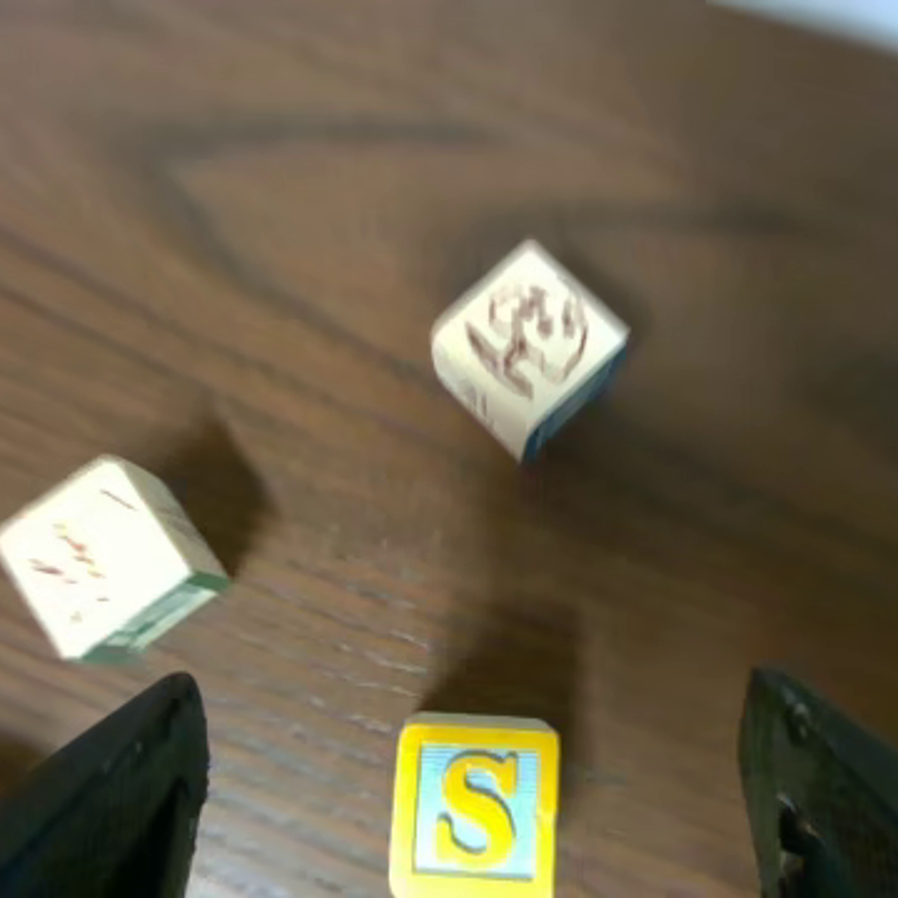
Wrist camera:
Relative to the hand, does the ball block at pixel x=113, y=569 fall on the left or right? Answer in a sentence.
Horizontally, the ball block at pixel x=113, y=569 is offset from the gripper to the left.

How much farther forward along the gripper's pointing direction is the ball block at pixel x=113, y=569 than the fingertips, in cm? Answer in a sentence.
Moving straight along its axis, the tool tip reaches the level of the ball block at pixel x=113, y=569 after 6.3 centimetres.

